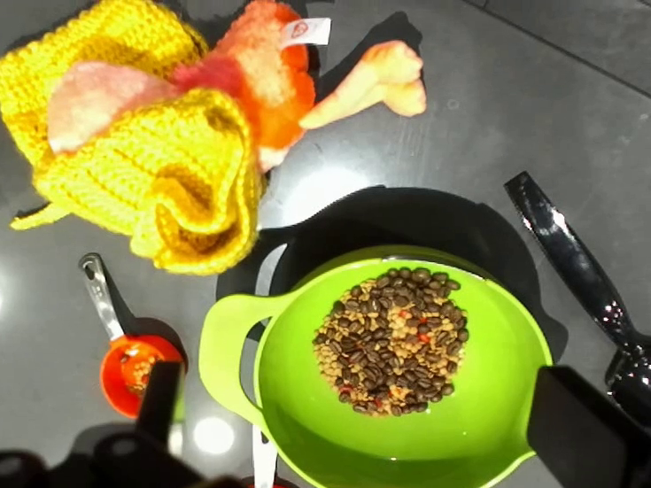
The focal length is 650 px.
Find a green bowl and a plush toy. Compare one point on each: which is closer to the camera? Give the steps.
Green bowl: at (415, 461), depth ≈ 49.3 cm
Plush toy: at (152, 120), depth ≈ 36.2 cm
Depths: 36.2 < 49.3
Closer to the camera: plush toy
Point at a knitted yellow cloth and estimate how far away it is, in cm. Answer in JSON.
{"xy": [164, 180], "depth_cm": 38.3}
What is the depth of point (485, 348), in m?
0.465
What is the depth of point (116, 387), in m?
0.538
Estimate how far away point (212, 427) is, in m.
0.560
